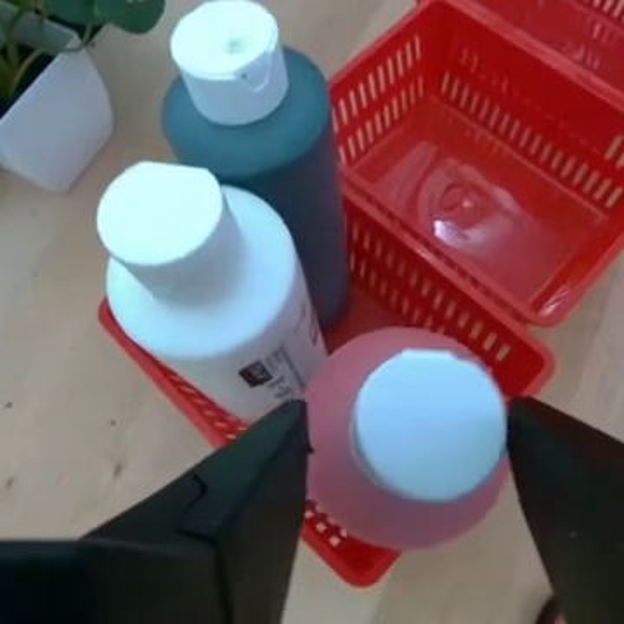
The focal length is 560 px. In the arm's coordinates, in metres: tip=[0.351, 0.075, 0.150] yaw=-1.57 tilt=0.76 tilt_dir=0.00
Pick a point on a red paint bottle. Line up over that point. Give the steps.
Red paint bottle: at (409, 453)
Spot straight below the gripper: (403, 415)
Offset right in the image ≈ 0.001 m
Offset up in the image ≈ -0.009 m
Image right, in the arm's axes = (cos(yaw), sin(yaw)) = (cos(-1.57), sin(-1.57)) = (0.001, -1.000)
Image up, in the arm's axes = (-sin(yaw), cos(yaw)) = (1.000, 0.001)
Move = offset right × image right + offset up × image up = 0.001 × (0.001, -1.000) + (-0.009) × (1.000, 0.001) = (-0.009, -0.001) m
Goal = tip + move = (0.351, 0.075) + (-0.009, -0.001) = (0.342, 0.074) m
Distance to move = √((-0.009)² + (-0.001)²) = 0.009 m
Already lined up (within 0.02 m)? 0.009 < 0.02, so yes
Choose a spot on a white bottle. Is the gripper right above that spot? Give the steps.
White bottle: at (212, 285)
Spot straight below the gripper: (403, 415)
Offset right in the image ≈ -0.042 m
Offset up in the image ≈ 0.032 m
Image right, in the arm's axes = (cos(yaw), sin(yaw)) = (cos(-1.57), sin(-1.57)) = (0.001, -1.000)
Image up, in the arm's axes = (-sin(yaw), cos(yaw)) = (1.000, 0.001)
Move = offset right × image right + offset up × image up = -0.042 × (0.001, -1.000) + 0.032 × (1.000, 0.001) = (0.032, 0.042) m
Goal = tip + move = (0.351, 0.075) + (0.032, 0.042) = (0.383, 0.117) m
Distance to move = √(0.032² + 0.042²) = 0.053 m
Lined up (within 0.02 m)? 0.053 ≥ 0.02, so no
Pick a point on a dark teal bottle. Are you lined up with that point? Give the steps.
Dark teal bottle: at (260, 129)
Spot straight below the gripper: (403, 415)
Offset right in the image ≈ -0.034 m
Offset up in the image ≈ 0.082 m
Image right, in the arm's axes = (cos(yaw), sin(yaw)) = (cos(-1.57), sin(-1.57)) = (0.001, -1.000)
Image up, in the arm's axes = (-sin(yaw), cos(yaw)) = (1.000, 0.001)
Move = offset right × image right + offset up × image up = -0.034 × (0.001, -1.000) + 0.082 × (1.000, 0.001) = (0.082, 0.034) m
Goal = tip + move = (0.351, 0.075) + (0.082, 0.034) = (0.433, 0.109) m
Distance to move = √(0.082² + 0.034²) = 0.089 m
Lined up (within 0.02 m)? 0.089 ≥ 0.02, so no
